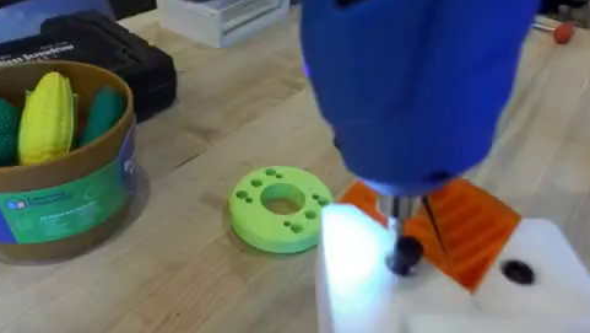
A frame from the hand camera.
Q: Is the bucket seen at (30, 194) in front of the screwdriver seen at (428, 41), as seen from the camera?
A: no
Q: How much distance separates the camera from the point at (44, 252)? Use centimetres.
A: Its depth is about 32.2 cm.
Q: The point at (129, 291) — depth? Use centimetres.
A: Close to 31.8 cm.
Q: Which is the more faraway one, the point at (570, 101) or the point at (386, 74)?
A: The point at (570, 101) is further away.
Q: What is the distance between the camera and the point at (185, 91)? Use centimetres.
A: Roughly 52.6 cm.
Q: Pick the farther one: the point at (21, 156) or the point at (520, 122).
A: Looks like the point at (520, 122).
